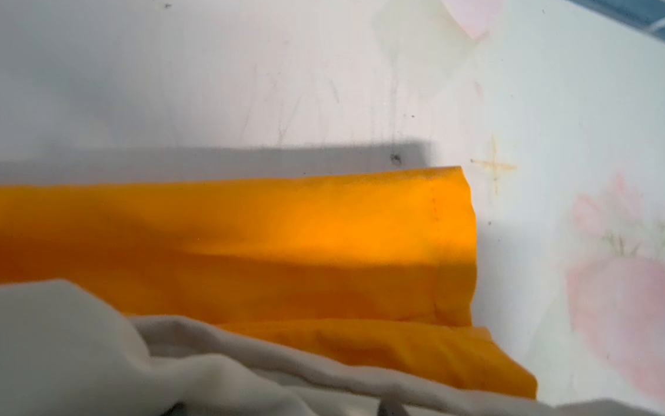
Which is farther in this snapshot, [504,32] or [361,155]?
[504,32]

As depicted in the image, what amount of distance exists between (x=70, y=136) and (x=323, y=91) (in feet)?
0.357

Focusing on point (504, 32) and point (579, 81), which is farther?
point (579, 81)

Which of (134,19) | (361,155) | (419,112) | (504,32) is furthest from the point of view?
(504,32)

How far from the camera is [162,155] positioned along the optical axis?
5.85 inches

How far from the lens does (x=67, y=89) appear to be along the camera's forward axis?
5.34 inches

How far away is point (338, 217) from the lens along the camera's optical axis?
0.565ft

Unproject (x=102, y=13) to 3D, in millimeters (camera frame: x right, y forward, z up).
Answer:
(-93, 145, 73)

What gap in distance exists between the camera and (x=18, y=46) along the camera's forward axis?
0.425ft

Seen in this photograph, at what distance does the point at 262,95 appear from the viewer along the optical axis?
171 mm

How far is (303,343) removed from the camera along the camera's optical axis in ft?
0.469

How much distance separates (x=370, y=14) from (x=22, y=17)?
0.514ft

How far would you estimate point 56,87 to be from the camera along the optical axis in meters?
0.134

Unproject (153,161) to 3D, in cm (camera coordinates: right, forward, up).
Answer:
(-7.1, 14.7, 1.7)

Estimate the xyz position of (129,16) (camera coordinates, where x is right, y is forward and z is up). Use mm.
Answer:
(-84, 149, 73)

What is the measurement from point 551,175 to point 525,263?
5.5 cm

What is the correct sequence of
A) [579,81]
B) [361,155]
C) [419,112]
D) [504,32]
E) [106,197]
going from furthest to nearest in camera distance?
[579,81] → [504,32] → [419,112] → [361,155] → [106,197]

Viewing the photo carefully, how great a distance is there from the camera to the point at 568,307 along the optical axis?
0.239 meters

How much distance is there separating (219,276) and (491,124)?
0.170 meters

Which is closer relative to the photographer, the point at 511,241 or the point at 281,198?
the point at 281,198

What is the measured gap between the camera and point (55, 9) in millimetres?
137

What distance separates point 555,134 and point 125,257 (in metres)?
0.247

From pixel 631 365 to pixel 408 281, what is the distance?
16.1 cm
